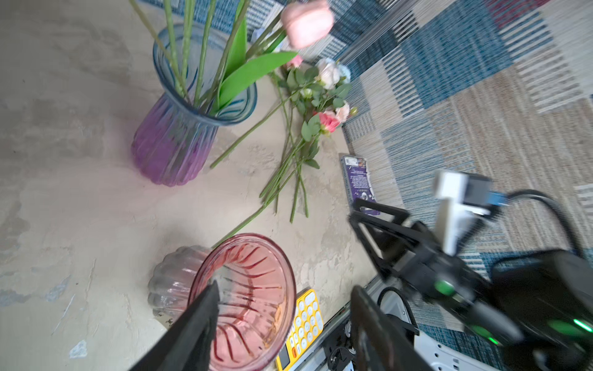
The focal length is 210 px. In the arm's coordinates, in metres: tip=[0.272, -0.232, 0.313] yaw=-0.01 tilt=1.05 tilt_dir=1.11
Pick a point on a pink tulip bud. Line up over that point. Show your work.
Pink tulip bud: at (307, 19)
Going straight down, the gripper lands at: (160, 288)
Gap right in the image: about 0.019 m
Gap up in the image: about 0.196 m
Image right, in the arm's axes = (cos(yaw), sin(yaw)) = (cos(-0.01), sin(-0.01)) = (1.000, -0.010)
Image up, in the arm's axes = (-sin(yaw), cos(yaw)) = (0.010, 1.000)
Move = gap right * image right + gap up * image up = 0.019 * (1.000, -0.010) + 0.196 * (0.010, 1.000) = (0.021, 0.196) m
New position = tip + move = (0.272, -0.232) + (0.021, 0.196) = (0.293, -0.036) m
Length of the move = sqrt(0.021^2 + 0.196^2) = 0.197 m
Lined up before the move (within 0.02 m)? 0.197 >= 0.02, so no
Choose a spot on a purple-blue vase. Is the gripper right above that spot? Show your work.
Purple-blue vase: at (176, 133)
Going straight down, the gripper lands at: (160, 288)
Gap right in the image: about -0.041 m (measured in the arm's xy plane; from this camera angle, the point appears right of the landing spot)
Gap up in the image: about 0.157 m
Image right, in the arm's axes = (cos(yaw), sin(yaw)) = (cos(-0.01), sin(-0.01)) = (1.000, -0.010)
Image up, in the arm's axes = (-sin(yaw), cos(yaw)) = (0.010, 1.000)
Move = gap right * image right + gap up * image up = -0.041 * (1.000, -0.010) + 0.157 * (0.010, 1.000) = (-0.039, 0.157) m
New position = tip + move = (0.272, -0.232) + (-0.039, 0.157) = (0.233, -0.075) m
Length of the move = sqrt((-0.039)^2 + 0.157^2) = 0.162 m
Lined up (within 0.02 m)? 0.162 >= 0.02, so no
